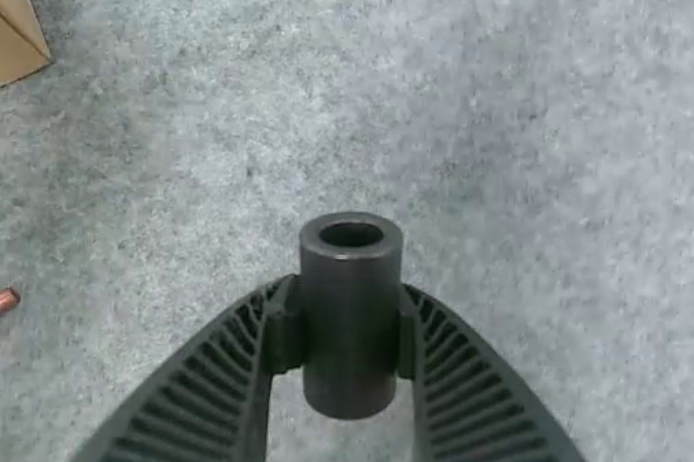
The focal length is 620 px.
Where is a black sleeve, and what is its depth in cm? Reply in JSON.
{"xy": [351, 306], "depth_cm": 11.3}
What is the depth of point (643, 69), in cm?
32.2
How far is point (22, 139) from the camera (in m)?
0.318
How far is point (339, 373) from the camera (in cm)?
11.9
